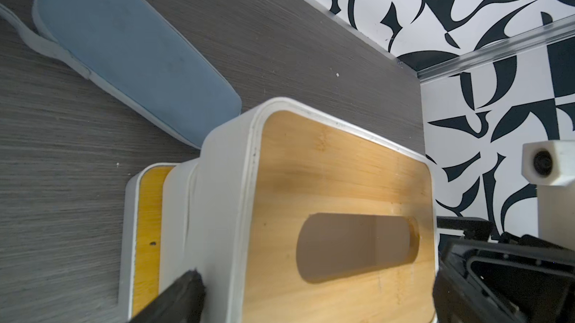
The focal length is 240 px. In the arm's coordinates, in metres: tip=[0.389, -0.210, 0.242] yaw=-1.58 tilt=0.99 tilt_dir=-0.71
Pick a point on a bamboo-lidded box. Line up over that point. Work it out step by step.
Bamboo-lidded box: at (306, 307)
Where the gripper would land: (299, 281)
Offset right in the picture: about 0.005 m
Offset up in the picture: about -0.011 m
Picture right, in the arm's axes = (cos(yaw), sin(yaw)) = (cos(-1.58), sin(-1.58)) = (-0.009, -1.000)
Picture up, in the arm's axes = (-sin(yaw), cos(yaw)) = (1.000, -0.009)
Move = offset right * picture right + offset up * picture up = 0.005 * (-0.009, -1.000) + (-0.011) * (1.000, -0.009) = (-0.011, -0.005) m
New position = tip + move = (0.389, -0.210) + (-0.011, -0.005) = (0.378, -0.215) m
Length of the move = sqrt((-0.011)^2 + (-0.005)^2) = 0.012 m
Lined up already (within 0.02 m)? 0.012 < 0.02, so yes
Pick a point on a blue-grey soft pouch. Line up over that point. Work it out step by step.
Blue-grey soft pouch: at (108, 34)
Where the gripper would land: (299, 281)
Offset right in the picture: about -0.071 m
Offset up in the picture: about 0.162 m
Picture right, in the arm's axes = (cos(yaw), sin(yaw)) = (cos(-1.58), sin(-1.58)) = (-0.009, -1.000)
Picture up, in the arm's axes = (-sin(yaw), cos(yaw)) = (1.000, -0.009)
Move = offset right * picture right + offset up * picture up = -0.071 * (-0.009, -1.000) + 0.162 * (1.000, -0.009) = (0.163, 0.070) m
New position = tip + move = (0.389, -0.210) + (0.163, 0.070) = (0.552, -0.140) m
Length of the move = sqrt(0.163^2 + 0.070^2) = 0.177 m
Lined up already (within 0.02 m)? 0.177 >= 0.02, so no
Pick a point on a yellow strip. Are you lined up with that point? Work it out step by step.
Yellow strip: at (147, 259)
Where the gripper would land: (299, 281)
Offset right in the picture: about -0.031 m
Offset up in the picture: about -0.004 m
Picture right, in the arm's axes = (cos(yaw), sin(yaw)) = (cos(-1.58), sin(-1.58)) = (-0.009, -1.000)
Picture up, in the arm's axes = (-sin(yaw), cos(yaw)) = (1.000, -0.009)
Move = offset right * picture right + offset up * picture up = -0.031 * (-0.009, -1.000) + (-0.004) * (1.000, -0.009) = (-0.004, 0.031) m
New position = tip + move = (0.389, -0.210) + (-0.004, 0.031) = (0.385, -0.179) m
Length of the move = sqrt((-0.004)^2 + 0.031^2) = 0.031 m
Lined up (within 0.02 m)? 0.031 >= 0.02, so no
